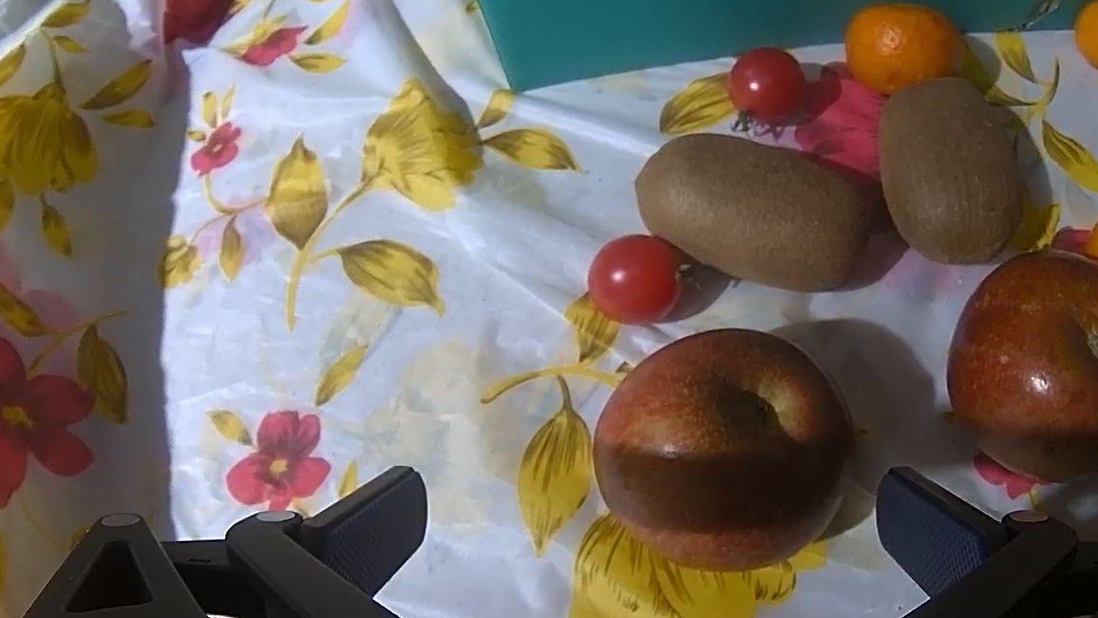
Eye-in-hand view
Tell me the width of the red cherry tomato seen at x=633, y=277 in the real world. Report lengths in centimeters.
2.8 centimeters
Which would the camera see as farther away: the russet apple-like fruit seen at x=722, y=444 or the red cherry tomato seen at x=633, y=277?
The red cherry tomato
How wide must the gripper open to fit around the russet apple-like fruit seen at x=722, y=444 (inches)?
2.5 inches
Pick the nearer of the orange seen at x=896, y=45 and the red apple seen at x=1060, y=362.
The red apple
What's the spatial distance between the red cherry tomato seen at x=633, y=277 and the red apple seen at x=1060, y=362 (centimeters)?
12.3 centimeters
